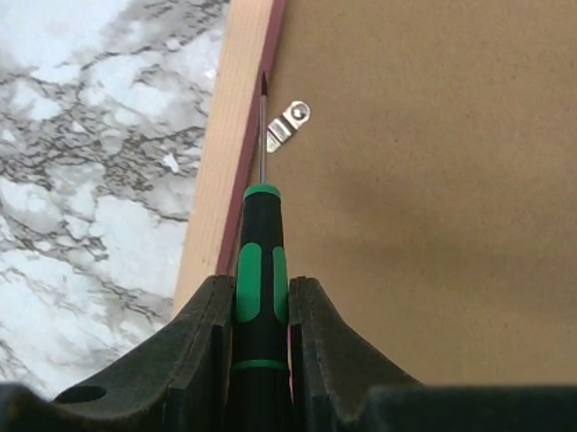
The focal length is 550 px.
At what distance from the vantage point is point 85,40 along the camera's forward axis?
229mm

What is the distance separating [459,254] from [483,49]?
0.219ft

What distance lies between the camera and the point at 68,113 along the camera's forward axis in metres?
0.24

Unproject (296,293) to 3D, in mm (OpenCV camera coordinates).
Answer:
(2, 18, 124)

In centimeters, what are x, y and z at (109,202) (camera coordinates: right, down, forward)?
(-7.9, -0.6, 24.1)

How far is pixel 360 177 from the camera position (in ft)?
0.62

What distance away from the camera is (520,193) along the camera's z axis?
6.83 inches

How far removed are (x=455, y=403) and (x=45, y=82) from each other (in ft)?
0.82

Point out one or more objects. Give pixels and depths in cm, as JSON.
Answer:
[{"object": "screwdriver", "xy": [260, 282], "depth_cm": 12.5}]

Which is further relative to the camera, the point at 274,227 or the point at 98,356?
the point at 98,356

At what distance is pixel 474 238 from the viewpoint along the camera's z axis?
181mm

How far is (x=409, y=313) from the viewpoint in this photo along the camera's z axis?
0.19 m

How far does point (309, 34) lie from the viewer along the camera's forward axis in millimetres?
187

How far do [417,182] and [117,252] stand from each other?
13.8cm

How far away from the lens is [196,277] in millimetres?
212

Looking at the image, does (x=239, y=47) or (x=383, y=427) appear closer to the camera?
(x=383, y=427)

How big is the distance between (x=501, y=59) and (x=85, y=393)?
151 millimetres

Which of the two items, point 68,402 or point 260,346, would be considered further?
point 260,346
